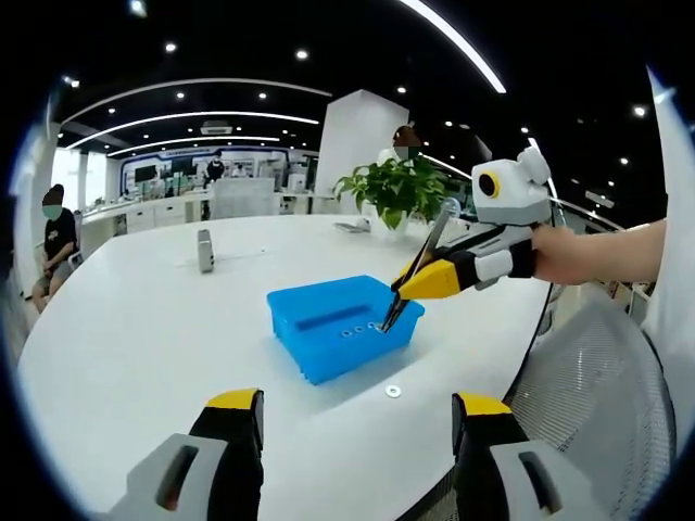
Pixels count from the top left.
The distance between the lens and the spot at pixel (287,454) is 139 mm.
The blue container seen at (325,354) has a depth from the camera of 199 mm.
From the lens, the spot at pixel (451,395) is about 220 mm away.
